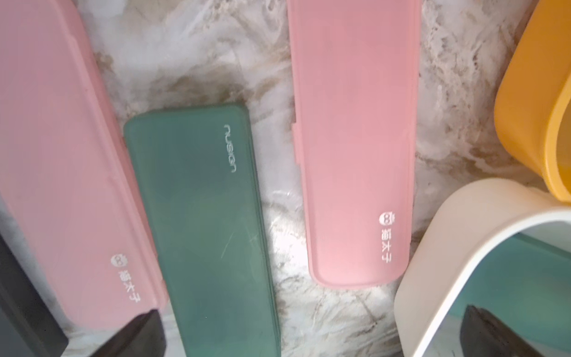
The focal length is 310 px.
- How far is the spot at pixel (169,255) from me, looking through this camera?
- 21.3cm.
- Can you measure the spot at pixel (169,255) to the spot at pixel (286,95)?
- 12.2cm.
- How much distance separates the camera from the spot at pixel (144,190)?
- 19.6cm.
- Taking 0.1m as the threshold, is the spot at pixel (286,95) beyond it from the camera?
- Yes.
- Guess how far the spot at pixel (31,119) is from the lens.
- 18.8cm.
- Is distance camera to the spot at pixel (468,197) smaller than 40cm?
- Yes.
